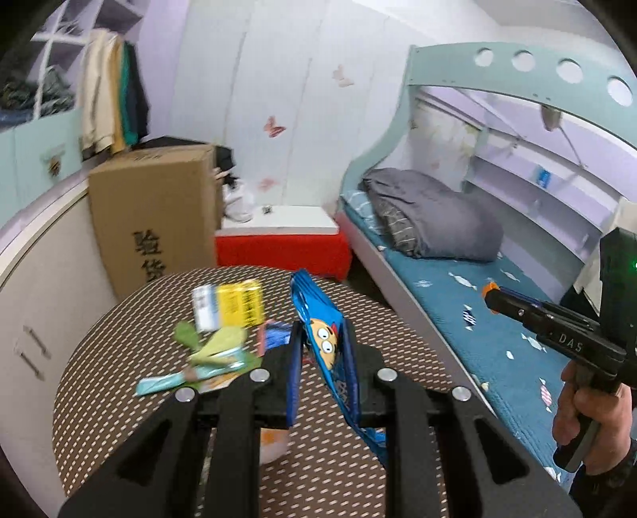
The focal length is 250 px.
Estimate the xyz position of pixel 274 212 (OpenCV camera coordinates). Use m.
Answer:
(-0.277, -0.320, 1.412)

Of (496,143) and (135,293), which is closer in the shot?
(135,293)

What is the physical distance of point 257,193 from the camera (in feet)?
4.673

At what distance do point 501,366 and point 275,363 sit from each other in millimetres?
933

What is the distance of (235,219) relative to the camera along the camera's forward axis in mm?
1230

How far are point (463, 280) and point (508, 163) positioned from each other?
115.4 centimetres

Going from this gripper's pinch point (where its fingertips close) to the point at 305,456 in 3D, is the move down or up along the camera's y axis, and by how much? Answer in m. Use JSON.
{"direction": "down", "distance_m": 0.162}

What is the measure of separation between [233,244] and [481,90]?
56.66 inches

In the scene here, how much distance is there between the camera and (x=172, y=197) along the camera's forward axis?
630 mm

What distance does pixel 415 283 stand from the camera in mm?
996

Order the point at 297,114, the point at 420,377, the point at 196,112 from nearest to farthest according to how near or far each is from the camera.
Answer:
the point at 420,377
the point at 196,112
the point at 297,114

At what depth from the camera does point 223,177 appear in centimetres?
111.1

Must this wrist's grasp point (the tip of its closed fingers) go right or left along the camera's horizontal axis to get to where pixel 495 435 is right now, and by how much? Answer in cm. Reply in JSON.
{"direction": "right", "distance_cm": 4.8}

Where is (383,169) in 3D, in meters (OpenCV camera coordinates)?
(0.399, -0.616, 1.451)

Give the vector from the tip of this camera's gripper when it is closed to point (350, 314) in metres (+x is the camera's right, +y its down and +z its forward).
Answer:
(0.047, 0.043, 0.258)

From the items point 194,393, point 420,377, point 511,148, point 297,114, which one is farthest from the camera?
point 511,148

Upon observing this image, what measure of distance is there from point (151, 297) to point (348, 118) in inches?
55.86

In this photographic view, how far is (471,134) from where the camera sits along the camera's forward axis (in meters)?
1.520

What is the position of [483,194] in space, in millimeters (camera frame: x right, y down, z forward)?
(1346, -590, 1635)

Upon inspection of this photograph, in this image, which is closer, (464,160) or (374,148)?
(374,148)

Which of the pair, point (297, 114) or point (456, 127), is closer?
point (297, 114)

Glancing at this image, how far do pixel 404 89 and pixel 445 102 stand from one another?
0.347 meters

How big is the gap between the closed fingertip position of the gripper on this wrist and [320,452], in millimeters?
176

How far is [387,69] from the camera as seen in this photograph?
1.124 metres

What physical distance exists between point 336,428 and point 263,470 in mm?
94

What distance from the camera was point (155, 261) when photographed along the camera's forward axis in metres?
0.729

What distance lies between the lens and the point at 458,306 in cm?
90.9
